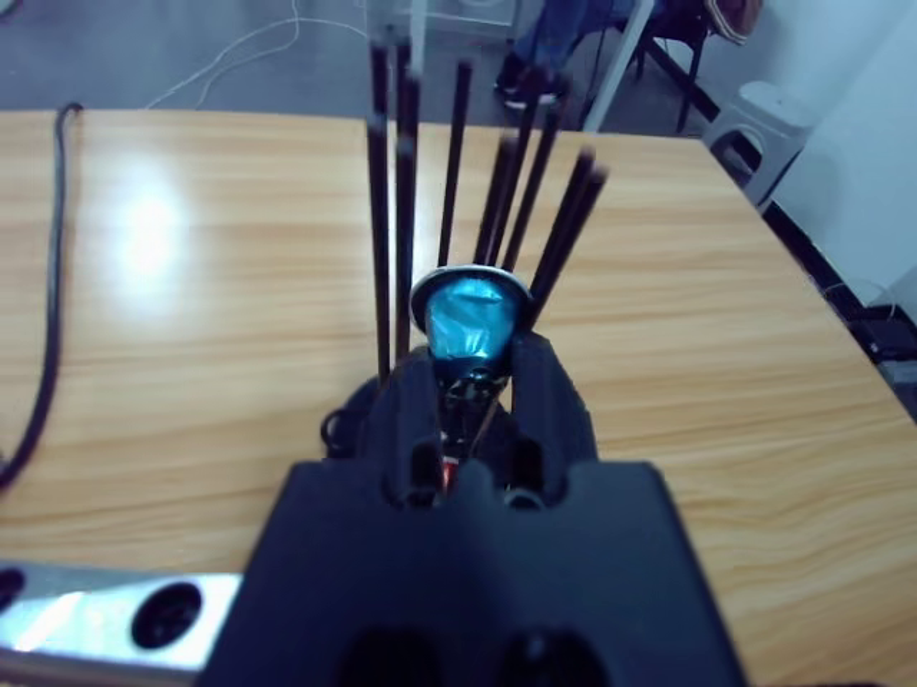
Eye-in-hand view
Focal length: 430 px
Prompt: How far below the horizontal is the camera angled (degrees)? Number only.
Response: 54

